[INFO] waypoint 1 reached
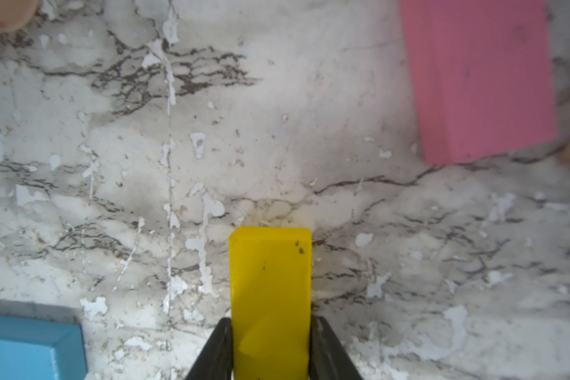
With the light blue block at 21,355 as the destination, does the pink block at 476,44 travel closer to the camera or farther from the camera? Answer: Farther
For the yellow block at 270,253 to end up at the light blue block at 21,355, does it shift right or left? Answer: Left
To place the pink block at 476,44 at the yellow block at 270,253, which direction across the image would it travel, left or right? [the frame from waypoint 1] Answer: Left
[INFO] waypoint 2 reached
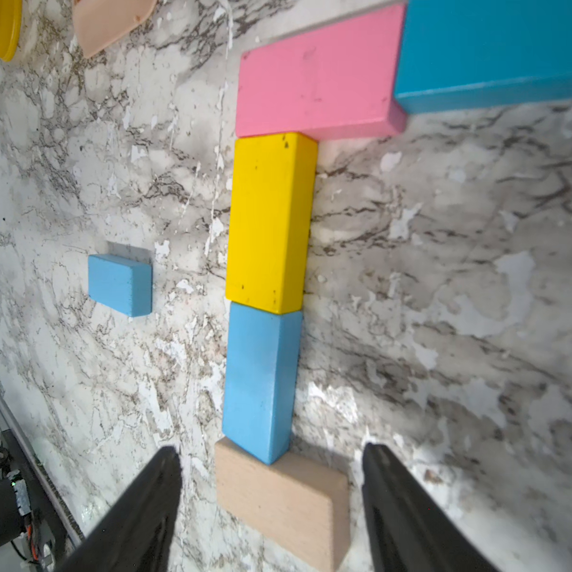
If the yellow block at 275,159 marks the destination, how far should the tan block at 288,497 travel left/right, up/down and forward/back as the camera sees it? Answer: Left: 0.5 centimeters, up: 11.7 centimeters, back: 0.8 centimeters
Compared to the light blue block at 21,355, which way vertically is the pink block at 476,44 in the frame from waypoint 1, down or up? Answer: Up
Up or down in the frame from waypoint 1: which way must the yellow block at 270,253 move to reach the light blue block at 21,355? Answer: Down
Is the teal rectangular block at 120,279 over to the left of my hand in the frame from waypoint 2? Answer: Yes
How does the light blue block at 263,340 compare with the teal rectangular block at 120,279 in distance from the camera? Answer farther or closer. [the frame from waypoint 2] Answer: Closer
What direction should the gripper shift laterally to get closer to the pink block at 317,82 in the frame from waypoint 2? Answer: Right
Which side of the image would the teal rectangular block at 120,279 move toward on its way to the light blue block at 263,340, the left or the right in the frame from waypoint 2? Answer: Right
